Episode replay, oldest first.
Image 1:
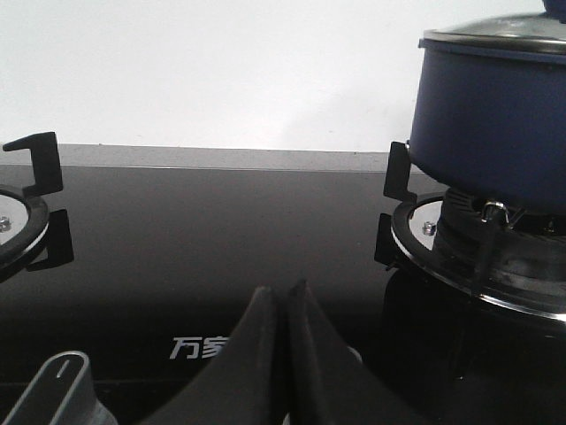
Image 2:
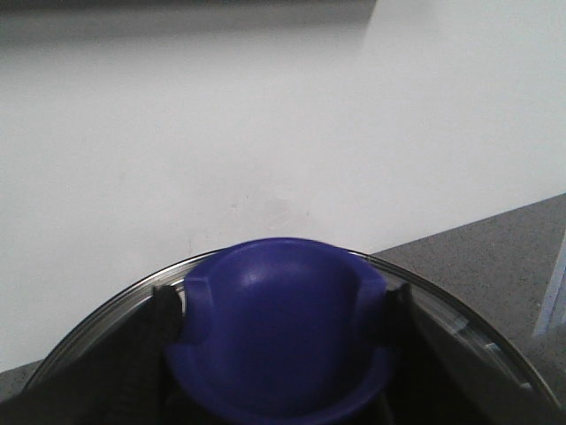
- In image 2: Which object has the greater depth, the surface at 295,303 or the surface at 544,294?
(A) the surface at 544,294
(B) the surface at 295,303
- A
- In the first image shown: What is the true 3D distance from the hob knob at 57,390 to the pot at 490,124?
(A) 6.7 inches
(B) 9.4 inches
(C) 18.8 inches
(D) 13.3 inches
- B
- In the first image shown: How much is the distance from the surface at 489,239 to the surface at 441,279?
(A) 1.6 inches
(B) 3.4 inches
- A
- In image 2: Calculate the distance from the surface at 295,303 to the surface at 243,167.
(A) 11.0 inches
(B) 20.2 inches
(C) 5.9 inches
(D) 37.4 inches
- A
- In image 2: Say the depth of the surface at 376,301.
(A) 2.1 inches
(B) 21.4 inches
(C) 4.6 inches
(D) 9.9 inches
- C
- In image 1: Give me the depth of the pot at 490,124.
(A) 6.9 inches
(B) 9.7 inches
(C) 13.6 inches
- B
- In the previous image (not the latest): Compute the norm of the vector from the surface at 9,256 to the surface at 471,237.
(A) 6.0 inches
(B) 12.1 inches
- B
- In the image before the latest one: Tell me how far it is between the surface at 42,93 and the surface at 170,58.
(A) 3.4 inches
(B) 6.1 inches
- B
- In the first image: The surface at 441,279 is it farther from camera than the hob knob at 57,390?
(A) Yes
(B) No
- A
